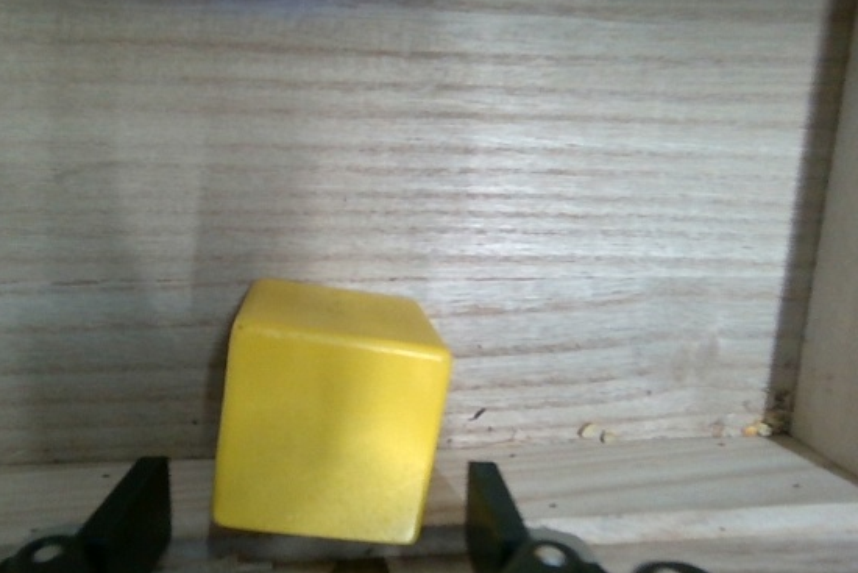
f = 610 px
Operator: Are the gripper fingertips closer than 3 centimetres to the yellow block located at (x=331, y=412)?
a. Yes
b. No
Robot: b
